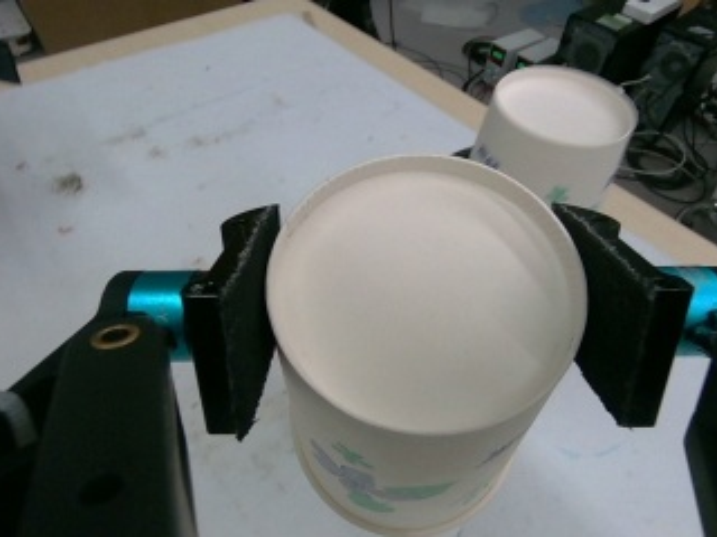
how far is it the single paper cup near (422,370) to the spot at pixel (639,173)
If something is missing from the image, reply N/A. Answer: 1.652 m
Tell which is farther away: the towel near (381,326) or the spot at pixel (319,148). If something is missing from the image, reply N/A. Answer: N/A
